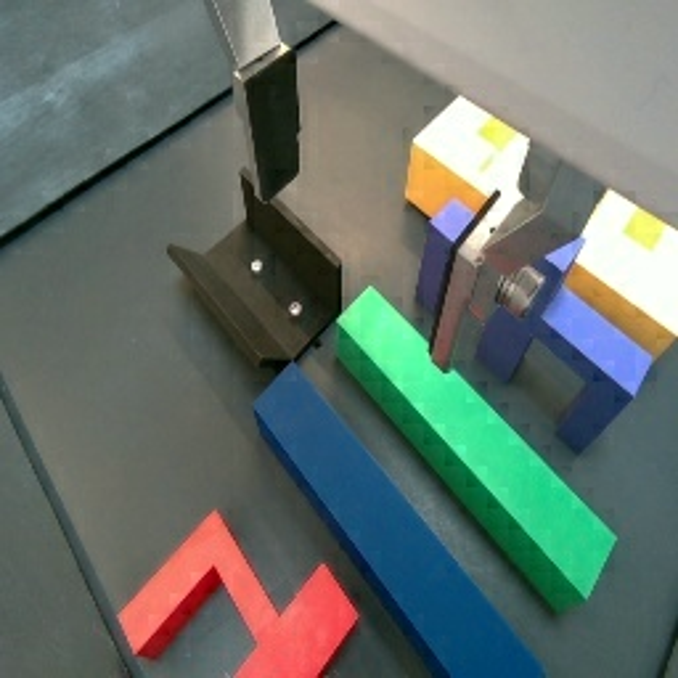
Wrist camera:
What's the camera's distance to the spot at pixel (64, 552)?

From the viewpoint of this photo, the spot at pixel (64, 552) is 10 inches away.

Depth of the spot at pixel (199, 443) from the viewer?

The depth at the spot at pixel (199, 443) is 12 inches.

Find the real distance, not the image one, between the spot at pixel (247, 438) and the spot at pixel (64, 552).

The Euclidean distance from the spot at pixel (247, 438) to the spot at pixel (64, 552) measures 5 inches.

